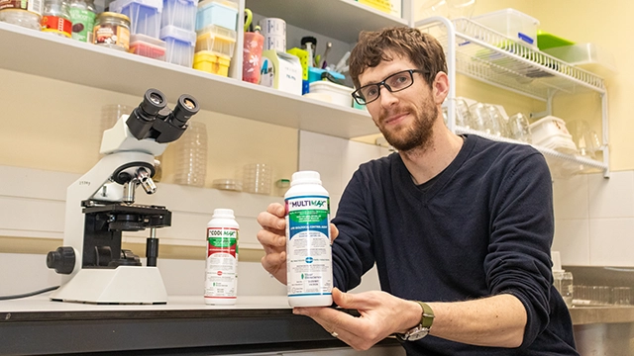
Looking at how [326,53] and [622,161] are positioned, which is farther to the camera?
[622,161]

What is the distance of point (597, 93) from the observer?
2893 mm

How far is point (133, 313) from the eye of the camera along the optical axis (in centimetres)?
99

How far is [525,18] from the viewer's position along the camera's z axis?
2.51 m

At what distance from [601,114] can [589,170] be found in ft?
0.86

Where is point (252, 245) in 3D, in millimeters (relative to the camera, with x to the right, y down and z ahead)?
(-211, 220, 2041)

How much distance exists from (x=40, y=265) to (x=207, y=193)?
1.73 feet

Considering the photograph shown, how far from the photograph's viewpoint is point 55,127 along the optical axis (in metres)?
1.70

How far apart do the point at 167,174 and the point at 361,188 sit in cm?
63

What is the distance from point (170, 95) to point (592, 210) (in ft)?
6.43

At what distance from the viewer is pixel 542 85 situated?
2969 mm

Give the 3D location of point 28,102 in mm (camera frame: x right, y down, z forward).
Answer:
(-762, -200, 1657)

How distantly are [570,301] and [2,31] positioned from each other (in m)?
2.03

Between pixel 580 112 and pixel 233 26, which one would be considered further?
pixel 580 112

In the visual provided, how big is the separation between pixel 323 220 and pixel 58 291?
678 mm

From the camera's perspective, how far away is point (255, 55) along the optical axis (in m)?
1.84

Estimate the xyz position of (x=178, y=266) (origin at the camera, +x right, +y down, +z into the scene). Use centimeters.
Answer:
(-41, 26, 184)

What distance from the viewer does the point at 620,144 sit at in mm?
2785

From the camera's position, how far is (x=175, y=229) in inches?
73.6

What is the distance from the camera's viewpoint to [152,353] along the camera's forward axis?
1052mm

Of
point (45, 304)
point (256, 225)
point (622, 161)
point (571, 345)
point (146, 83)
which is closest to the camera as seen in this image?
point (45, 304)

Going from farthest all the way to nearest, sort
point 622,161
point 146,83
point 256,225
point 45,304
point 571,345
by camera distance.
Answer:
point 622,161
point 256,225
point 146,83
point 571,345
point 45,304

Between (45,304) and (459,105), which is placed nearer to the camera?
(45,304)
